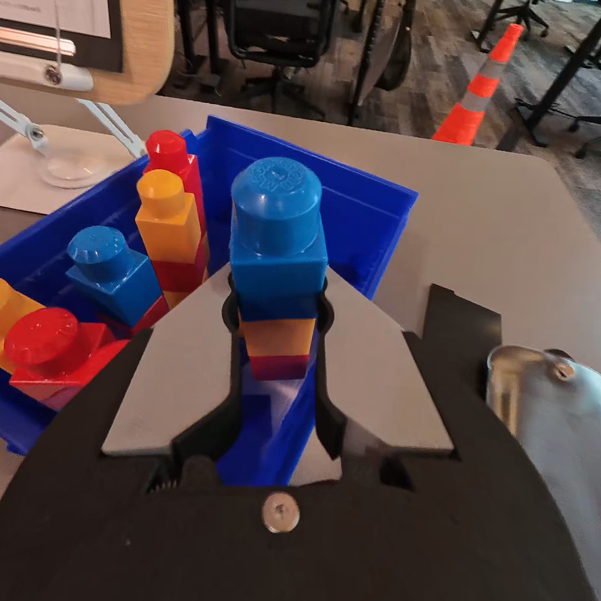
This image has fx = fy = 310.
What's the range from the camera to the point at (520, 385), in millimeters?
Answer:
281 millimeters.
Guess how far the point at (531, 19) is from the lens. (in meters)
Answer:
3.992 meters.
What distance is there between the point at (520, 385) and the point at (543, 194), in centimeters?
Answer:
34.7 centimeters.
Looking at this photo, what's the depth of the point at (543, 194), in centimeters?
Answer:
48.4 centimeters.
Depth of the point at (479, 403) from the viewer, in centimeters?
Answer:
7.5 centimeters.
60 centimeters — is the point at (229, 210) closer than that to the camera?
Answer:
Yep.
